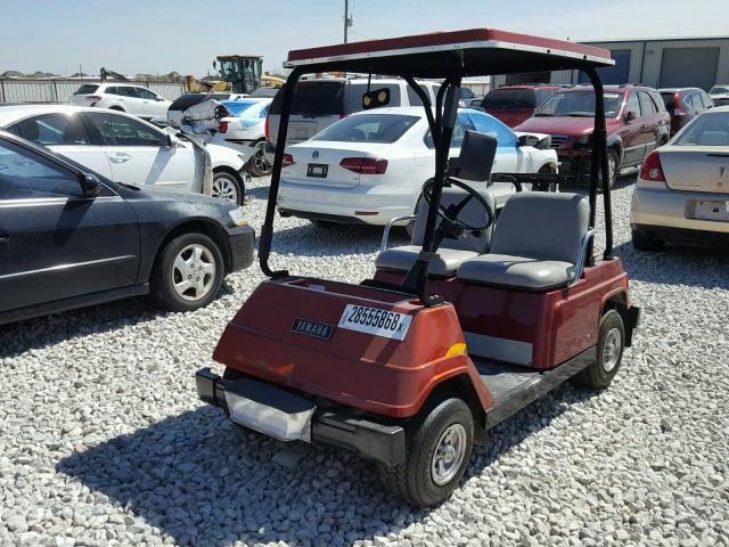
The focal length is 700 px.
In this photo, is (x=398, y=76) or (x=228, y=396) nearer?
(x=228, y=396)

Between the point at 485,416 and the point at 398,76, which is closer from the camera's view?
the point at 485,416

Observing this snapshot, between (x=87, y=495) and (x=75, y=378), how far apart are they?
1.45 meters

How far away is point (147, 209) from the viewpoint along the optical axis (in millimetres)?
5418

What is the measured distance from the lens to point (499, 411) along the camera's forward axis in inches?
133

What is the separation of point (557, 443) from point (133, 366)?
2.77 m

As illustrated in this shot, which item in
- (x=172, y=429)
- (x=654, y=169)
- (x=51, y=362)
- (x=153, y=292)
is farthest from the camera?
(x=654, y=169)

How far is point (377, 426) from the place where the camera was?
2857 millimetres

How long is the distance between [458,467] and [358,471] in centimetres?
52

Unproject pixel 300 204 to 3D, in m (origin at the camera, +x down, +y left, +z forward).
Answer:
(-0.80, 0.75, 8.09)

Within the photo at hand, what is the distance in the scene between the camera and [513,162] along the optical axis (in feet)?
31.0

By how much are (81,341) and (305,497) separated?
8.67ft

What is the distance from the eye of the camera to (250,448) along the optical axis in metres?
3.67

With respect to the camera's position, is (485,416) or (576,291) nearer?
(485,416)

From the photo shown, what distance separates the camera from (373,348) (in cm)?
298

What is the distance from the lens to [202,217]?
5785mm

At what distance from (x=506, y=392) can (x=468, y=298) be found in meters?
0.67

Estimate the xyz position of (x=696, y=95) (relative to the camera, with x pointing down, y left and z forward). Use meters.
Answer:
(-4.53, -8.43, 17.72)

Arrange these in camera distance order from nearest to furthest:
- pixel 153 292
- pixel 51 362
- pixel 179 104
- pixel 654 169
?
pixel 51 362, pixel 153 292, pixel 654 169, pixel 179 104

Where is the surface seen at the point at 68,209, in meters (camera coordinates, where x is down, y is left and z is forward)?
(-0.46, 2.09, 4.94)

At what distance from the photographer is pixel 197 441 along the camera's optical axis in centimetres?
374

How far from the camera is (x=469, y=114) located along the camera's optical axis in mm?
8906

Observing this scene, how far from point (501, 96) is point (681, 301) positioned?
1190 centimetres
